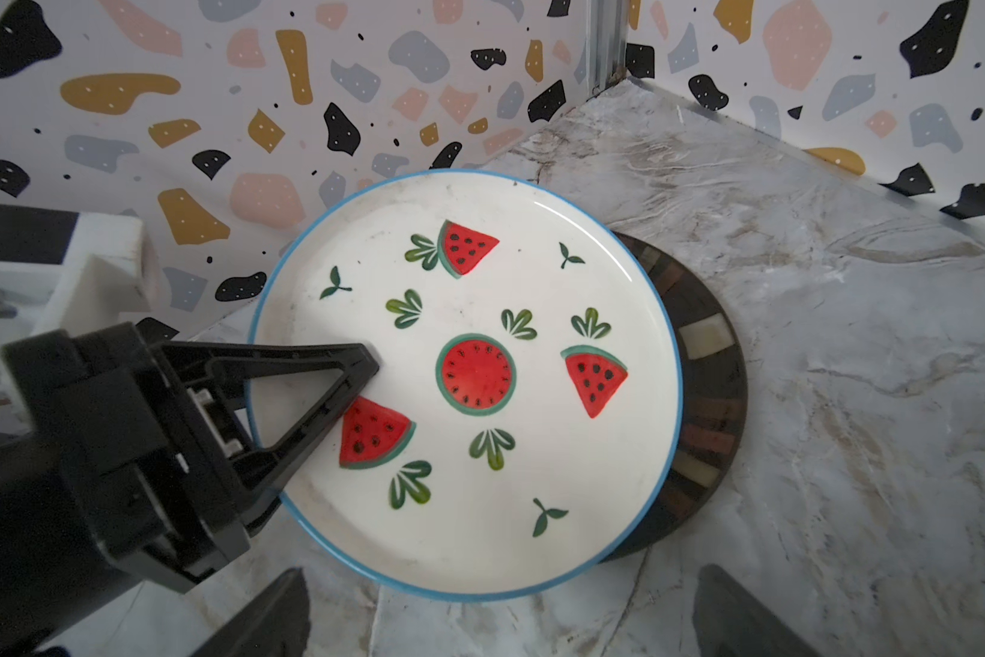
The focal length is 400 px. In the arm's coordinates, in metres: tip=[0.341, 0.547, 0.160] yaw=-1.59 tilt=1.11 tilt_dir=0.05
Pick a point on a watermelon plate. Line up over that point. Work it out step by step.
Watermelon plate: at (477, 374)
Spot straight below the gripper: (539, 633)
Offset right in the picture ~ -0.020 m
Offset up in the picture ~ 0.101 m
Picture right, in the arm's axes = (cos(yaw), sin(yaw)) = (cos(-1.59), sin(-1.59)) = (-0.019, -1.000)
Picture up, in the arm's axes = (-sin(yaw), cos(yaw)) = (1.000, -0.019)
Move = offset right * picture right + offset up * picture up = -0.020 * (-0.019, -1.000) + 0.101 * (1.000, -0.019) = (0.101, 0.018) m
New position = tip + move = (0.341, 0.547) + (0.101, 0.018) = (0.442, 0.565) m
Distance to move = sqrt(0.101**2 + 0.018**2) = 0.103 m
Lined up to begin with (within 0.02 m)? 0.103 >= 0.02, so no
